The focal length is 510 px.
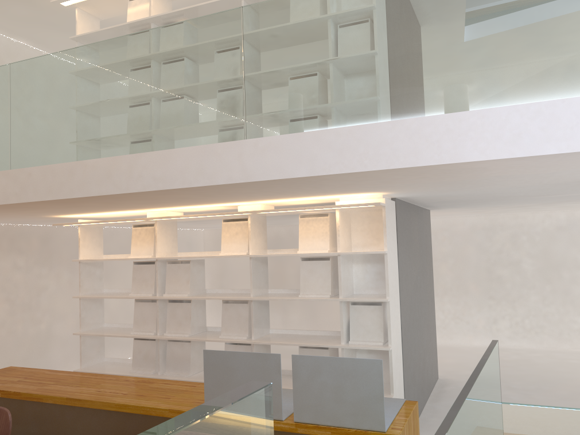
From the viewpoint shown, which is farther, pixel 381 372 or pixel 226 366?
pixel 226 366

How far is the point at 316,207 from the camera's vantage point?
3586mm

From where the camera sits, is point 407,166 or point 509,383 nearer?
point 407,166

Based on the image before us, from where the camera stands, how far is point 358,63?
99.4 inches

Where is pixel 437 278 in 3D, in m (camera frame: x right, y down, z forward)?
(2.14, 0.88, 7.39)

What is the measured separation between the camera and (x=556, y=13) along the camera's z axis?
2.19 metres

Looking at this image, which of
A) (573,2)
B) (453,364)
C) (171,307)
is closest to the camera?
(573,2)

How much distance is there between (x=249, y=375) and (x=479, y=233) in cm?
543

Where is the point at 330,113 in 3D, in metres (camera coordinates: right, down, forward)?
(0.20, -0.53, 2.58)

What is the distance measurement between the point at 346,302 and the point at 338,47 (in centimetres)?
188

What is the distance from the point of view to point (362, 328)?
3.65 m

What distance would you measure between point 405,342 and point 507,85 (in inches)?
90.6

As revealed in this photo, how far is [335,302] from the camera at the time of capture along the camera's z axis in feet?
26.2

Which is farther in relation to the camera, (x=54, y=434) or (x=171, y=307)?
(x=171, y=307)

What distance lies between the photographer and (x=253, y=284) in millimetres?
3983

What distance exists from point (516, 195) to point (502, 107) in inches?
83.2

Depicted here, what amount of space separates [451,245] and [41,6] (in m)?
5.84

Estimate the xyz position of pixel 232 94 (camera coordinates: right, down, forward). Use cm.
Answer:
(-32, -67, 280)

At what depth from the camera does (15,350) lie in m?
5.47

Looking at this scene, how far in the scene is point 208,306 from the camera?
8.89m

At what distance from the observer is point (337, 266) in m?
3.92

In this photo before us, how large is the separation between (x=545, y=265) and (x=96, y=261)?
5655 millimetres

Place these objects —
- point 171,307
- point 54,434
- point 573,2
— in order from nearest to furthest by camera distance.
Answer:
point 573,2
point 54,434
point 171,307
